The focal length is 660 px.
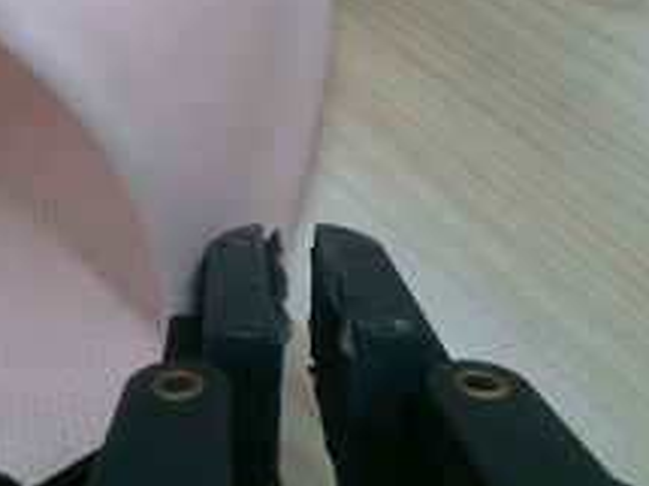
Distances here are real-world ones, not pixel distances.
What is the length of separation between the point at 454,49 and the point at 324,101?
0.03m

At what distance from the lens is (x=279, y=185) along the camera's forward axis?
0.14 m

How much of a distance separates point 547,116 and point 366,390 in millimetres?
102

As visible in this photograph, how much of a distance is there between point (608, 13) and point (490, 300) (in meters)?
0.08

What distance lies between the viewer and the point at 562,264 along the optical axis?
0.14m

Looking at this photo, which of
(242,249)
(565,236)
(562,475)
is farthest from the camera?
(565,236)

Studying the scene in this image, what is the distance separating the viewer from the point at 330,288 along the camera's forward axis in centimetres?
8.8

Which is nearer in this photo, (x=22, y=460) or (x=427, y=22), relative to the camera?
(x=22, y=460)

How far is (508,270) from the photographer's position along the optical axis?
0.14 meters

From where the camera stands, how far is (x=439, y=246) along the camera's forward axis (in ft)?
0.47

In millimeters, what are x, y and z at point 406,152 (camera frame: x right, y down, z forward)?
(18, -20, 151)

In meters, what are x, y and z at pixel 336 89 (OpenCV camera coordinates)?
(0.002, -0.036, 0.153)

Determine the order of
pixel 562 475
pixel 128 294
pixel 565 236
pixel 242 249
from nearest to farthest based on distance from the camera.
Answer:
pixel 562 475
pixel 242 249
pixel 128 294
pixel 565 236

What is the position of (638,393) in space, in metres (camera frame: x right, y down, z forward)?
(0.061, 0.030, 0.137)

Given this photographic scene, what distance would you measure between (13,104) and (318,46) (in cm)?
7.3

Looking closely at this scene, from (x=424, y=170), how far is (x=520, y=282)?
0.103 feet

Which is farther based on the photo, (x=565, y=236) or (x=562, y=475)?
(x=565, y=236)

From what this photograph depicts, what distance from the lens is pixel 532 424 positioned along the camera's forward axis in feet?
0.22

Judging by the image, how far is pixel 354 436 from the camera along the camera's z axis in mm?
78

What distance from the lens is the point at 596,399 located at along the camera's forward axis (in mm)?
136

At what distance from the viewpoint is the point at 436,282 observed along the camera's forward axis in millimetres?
141

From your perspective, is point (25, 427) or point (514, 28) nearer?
point (25, 427)

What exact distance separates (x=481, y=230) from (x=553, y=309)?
2.1 centimetres
